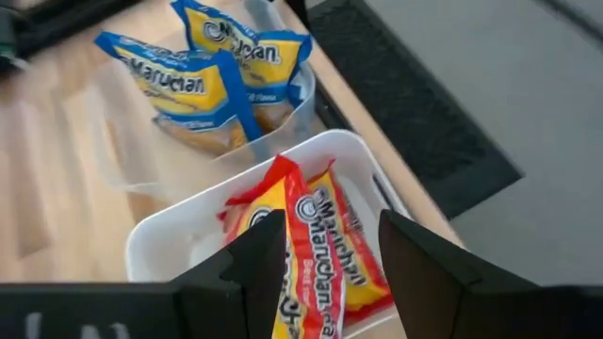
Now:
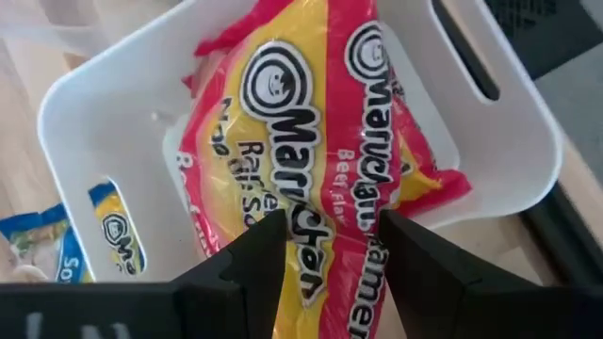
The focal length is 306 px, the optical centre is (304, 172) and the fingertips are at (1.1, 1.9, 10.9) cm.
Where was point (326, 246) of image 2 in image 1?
[299, 324]
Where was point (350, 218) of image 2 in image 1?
[313, 304]
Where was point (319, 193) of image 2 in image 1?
[295, 289]
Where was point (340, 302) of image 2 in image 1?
out of view
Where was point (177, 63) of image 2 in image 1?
[215, 208]
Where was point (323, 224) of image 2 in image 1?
[299, 310]
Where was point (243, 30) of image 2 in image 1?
[251, 198]
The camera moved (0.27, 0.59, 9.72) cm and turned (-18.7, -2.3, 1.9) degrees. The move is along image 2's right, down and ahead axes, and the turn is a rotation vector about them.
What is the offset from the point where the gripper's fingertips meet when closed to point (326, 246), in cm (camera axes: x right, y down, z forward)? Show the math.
Same point in image 1: (299, 324)
Lens distortion: small, but the parallax is too slight for a reliable depth
Depth ≈ 9.7 cm
Right of the camera = (x − centre x) × depth ÷ focal length = (326 − 304) × 9.7 ÷ 306 = 0.7 cm
Down from the camera = (y − centre y) × depth ÷ focal length = (246 − 172) × 9.7 ÷ 306 = 2.3 cm
Offset = (right, down, depth) − fingertips = (0.7, 2.3, 9.7) − (1.1, 1.9, 10.9) = (-0.4, 0.4, -1.2) cm
Would the fingertips close on that exact spot? yes
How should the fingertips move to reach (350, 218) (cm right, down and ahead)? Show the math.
Same point in image 1: (313, 304)
Lens distortion: small, but the parallax is too slight for a reliable depth
Depth ≈ 9.5 cm
Right of the camera = (x − centre x) × depth ÷ focal length = (350 − 304) × 9.5 ÷ 306 = 1.4 cm
Down from the camera = (y − centre y) × depth ÷ focal length = (218 − 172) × 9.5 ÷ 306 = 1.4 cm
Offset = (right, down, depth) − fingertips = (1.4, 1.4, 9.5) − (1.1, 1.9, 10.9) = (0.3, -0.5, -1.4) cm
Would the fingertips close on that exact spot? yes
